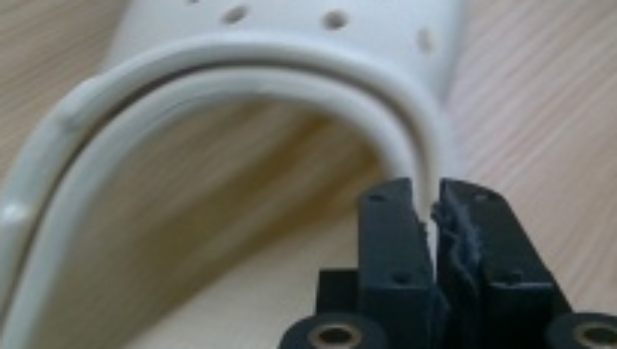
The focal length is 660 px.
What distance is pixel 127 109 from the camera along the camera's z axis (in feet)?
0.451

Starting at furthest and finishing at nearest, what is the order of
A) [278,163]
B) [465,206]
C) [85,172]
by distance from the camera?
[278,163] > [85,172] > [465,206]

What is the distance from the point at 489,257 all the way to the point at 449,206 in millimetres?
17

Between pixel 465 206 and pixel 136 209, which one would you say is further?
pixel 136 209

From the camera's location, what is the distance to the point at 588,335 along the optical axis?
0.235 feet

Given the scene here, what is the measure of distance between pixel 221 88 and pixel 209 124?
9.5 cm

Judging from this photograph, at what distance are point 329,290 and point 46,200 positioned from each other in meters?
0.078

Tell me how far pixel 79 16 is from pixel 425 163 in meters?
0.165

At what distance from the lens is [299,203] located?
22.0 cm

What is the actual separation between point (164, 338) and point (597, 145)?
171 millimetres

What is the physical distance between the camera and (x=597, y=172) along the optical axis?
23.7cm

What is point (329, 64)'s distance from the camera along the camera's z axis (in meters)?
0.132

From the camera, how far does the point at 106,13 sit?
0.247 metres

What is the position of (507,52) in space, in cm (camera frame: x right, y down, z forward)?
(7.9, -4.8, 25.7)

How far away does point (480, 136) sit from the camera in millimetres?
238

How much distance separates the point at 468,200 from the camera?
98 millimetres

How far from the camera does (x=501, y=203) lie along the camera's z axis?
9.7cm

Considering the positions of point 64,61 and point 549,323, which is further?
point 64,61

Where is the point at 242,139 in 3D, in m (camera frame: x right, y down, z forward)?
(-0.022, -0.011, 0.229)

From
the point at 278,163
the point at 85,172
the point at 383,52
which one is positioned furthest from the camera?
the point at 278,163

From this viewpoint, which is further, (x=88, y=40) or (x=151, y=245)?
(x=88, y=40)

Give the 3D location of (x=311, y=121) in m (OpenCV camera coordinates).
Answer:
(0.002, -0.018, 0.235)
